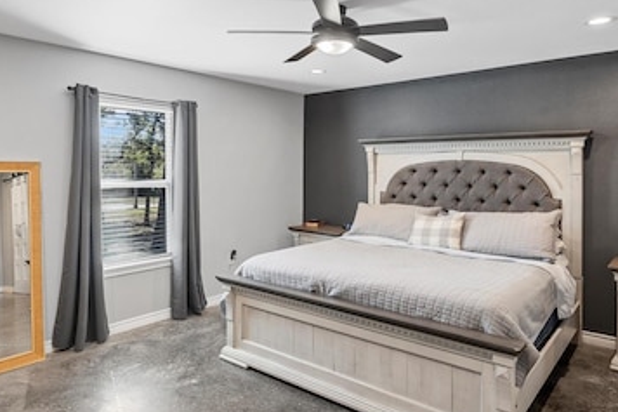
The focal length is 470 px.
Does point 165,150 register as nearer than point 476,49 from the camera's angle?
No

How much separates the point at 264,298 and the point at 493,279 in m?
1.51

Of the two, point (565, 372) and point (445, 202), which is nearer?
point (565, 372)

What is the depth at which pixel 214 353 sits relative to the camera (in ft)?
12.2

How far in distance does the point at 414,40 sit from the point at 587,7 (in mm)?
1075

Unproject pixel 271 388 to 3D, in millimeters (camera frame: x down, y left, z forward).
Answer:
(1182, 257, 3200)

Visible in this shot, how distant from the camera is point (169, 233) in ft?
14.8

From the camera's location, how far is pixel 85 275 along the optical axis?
145 inches

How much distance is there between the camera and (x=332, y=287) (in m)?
3.03

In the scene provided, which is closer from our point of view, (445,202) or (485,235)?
(485,235)

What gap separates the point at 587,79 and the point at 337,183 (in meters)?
2.72

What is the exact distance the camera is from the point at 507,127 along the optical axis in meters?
4.34

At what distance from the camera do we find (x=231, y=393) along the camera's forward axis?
3.10 metres

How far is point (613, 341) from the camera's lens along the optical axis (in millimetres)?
3954

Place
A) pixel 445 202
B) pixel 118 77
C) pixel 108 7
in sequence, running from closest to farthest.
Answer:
pixel 108 7
pixel 118 77
pixel 445 202

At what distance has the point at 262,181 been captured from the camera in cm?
538

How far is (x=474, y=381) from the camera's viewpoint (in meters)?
2.51

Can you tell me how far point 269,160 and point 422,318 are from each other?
319cm

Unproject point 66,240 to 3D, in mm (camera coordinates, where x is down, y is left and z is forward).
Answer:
(262, 1916, 3636)

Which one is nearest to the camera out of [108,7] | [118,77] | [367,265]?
[108,7]

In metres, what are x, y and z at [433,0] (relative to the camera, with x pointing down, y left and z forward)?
(-1.16, -0.69, 2.59)

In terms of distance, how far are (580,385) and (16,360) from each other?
393 centimetres

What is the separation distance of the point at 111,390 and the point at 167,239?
1691mm
